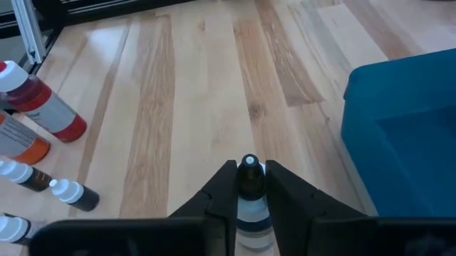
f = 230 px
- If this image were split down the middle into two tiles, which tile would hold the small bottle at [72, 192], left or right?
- Left.
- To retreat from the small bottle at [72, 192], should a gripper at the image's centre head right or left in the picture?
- Right.
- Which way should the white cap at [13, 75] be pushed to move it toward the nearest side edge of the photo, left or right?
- Left.
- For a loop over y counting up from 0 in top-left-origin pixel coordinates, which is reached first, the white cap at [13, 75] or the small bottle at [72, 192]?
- The white cap.
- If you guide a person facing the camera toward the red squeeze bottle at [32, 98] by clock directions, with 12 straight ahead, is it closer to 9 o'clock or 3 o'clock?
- 3 o'clock.
